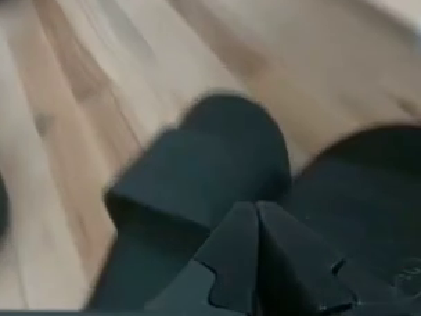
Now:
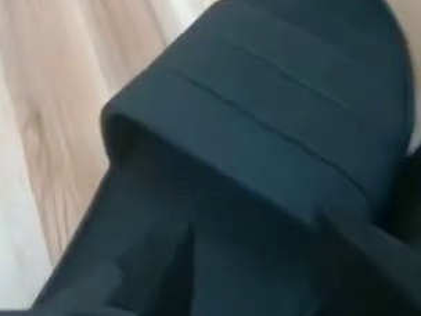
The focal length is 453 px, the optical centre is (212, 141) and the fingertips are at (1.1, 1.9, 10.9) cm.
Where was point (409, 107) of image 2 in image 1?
[285, 156]
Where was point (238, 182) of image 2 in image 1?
[186, 219]
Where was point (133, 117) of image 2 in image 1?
[122, 195]
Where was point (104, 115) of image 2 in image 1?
[107, 198]
